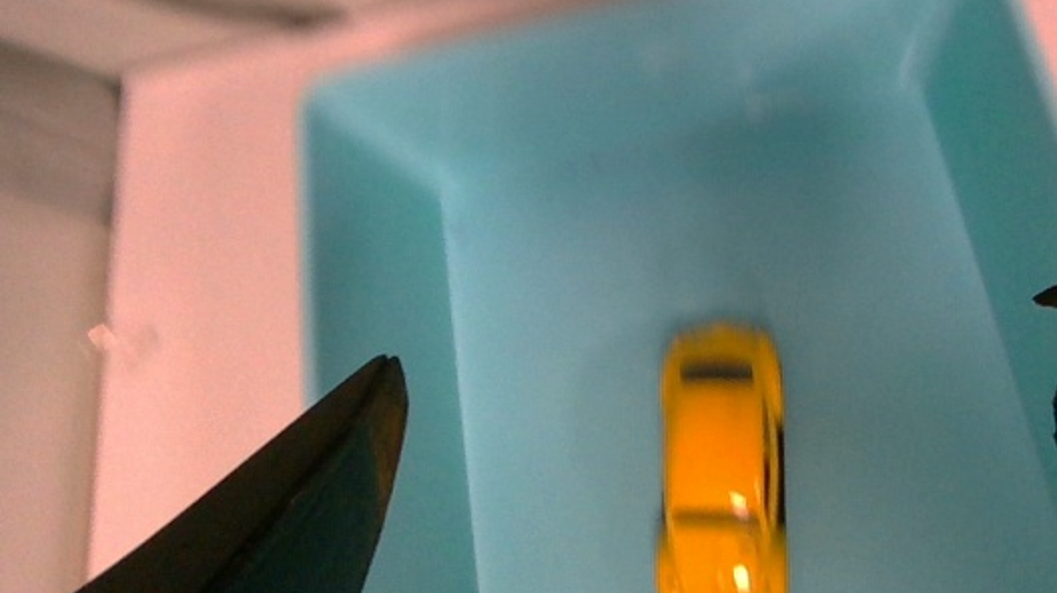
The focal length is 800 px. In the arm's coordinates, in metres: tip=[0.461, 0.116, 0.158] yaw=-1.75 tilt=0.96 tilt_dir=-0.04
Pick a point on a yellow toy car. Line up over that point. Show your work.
Yellow toy car: pixel (719, 553)
Going straight down, the gripper lands at: (765, 480)
Offset right in the picture: about -0.017 m
Offset up in the picture: about -0.023 m
Picture right, in the arm's axes = (cos(yaw), sin(yaw)) = (cos(-1.75), sin(-1.75)) = (-0.178, -0.984)
Picture up, in the arm's axes = (-sin(yaw), cos(yaw)) = (0.984, -0.178)
Move = offset right * picture right + offset up * picture up = -0.017 * (-0.178, -0.984) + (-0.023) * (0.984, -0.178) = (-0.020, 0.021) m
Target = tip + move = (0.461, 0.116) + (-0.020, 0.021) = (0.441, 0.137) m
Length of the move = sqrt((-0.020)^2 + 0.021^2) = 0.029 m
Lined up to begin with (within 0.02 m)? 0.029 >= 0.02, so no
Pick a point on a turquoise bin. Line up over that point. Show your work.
Turquoise bin: pixel (813, 147)
Going straight down, the gripper lands at: (765, 480)
Offset right in the picture: about 0.026 m
Offset up in the picture: about 0.142 m
Picture right, in the arm's axes = (cos(yaw), sin(yaw)) = (cos(-1.75), sin(-1.75)) = (-0.178, -0.984)
Picture up, in the arm's axes = (-sin(yaw), cos(yaw)) = (0.984, -0.178)
Move = offset right * picture right + offset up * picture up = 0.026 * (-0.178, -0.984) + 0.142 * (0.984, -0.178) = (0.135, -0.051) m
Target = tip + move = (0.461, 0.116) + (0.135, -0.051) = (0.596, 0.065) m
Length of the move = sqrt(0.135^2 + (-0.051)^2) = 0.144 m
Lined up to begin with (within 0.02 m)? 0.144 >= 0.02, so no
